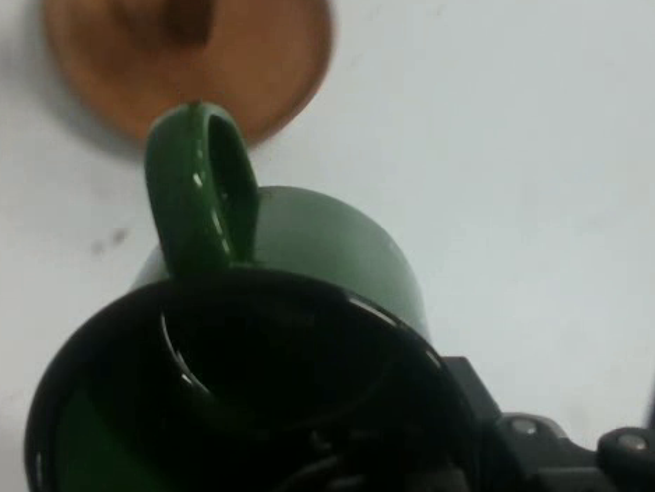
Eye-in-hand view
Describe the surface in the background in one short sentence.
It is a plain white surface with a few small dark marks.
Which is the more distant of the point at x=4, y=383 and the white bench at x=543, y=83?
the white bench at x=543, y=83
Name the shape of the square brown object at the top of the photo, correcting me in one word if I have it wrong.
Round
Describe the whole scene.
A green mug with a glossy handle is seen close up from above, with its dark interior facing the camera and a paler green rounded shape just behind it. A round, brown, blurry object sits on the white surface near the top left. Black gripper parts with metal screws show at the lower right.
